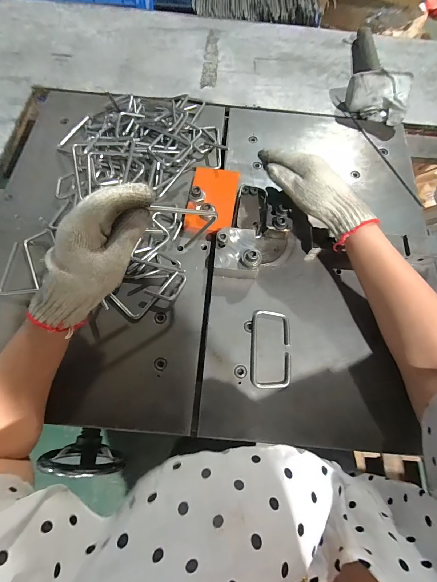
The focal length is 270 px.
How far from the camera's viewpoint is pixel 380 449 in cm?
33.4

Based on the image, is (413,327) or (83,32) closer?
(413,327)

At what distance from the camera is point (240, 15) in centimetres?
124.2

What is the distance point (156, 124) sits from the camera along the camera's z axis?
50.0 centimetres

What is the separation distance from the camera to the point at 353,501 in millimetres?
270

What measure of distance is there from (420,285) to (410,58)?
693 millimetres

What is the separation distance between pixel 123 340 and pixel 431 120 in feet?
2.505

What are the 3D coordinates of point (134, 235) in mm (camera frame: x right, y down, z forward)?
(-84, -55, 274)

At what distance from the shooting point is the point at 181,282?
0.405 meters

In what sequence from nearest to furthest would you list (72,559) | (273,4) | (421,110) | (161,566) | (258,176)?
(161,566), (72,559), (258,176), (421,110), (273,4)

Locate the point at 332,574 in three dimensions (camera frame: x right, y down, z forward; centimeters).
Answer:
(8.9, 22.1, 21.3)

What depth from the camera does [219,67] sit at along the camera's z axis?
0.603 metres

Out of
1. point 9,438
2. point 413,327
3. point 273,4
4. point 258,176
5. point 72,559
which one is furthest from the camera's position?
point 273,4

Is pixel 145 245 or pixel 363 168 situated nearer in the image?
pixel 145 245

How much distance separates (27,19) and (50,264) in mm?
767

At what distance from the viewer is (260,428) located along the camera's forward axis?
13.48 inches

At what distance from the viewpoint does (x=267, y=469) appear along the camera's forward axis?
0.212 metres

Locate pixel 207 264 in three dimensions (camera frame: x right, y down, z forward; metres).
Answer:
(-0.017, -0.041, 0.422)

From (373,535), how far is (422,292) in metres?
0.254

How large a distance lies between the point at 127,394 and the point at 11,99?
24.24 inches

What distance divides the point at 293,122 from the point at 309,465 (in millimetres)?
587

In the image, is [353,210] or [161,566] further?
[353,210]

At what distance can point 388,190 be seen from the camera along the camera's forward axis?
500 millimetres
